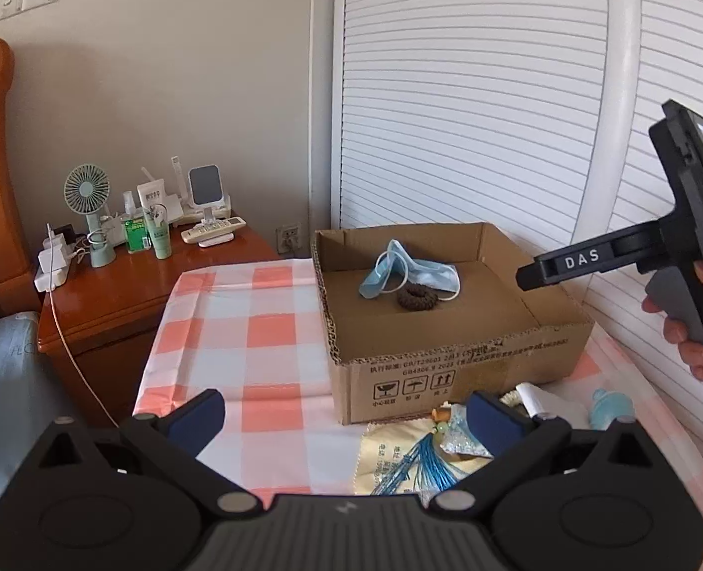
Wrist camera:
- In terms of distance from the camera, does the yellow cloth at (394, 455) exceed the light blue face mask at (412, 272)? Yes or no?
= No.
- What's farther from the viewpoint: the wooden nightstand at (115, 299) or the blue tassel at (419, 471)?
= wooden nightstand
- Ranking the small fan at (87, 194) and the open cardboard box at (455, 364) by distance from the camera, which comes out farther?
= small fan
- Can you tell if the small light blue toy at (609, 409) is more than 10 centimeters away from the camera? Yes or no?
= Yes.
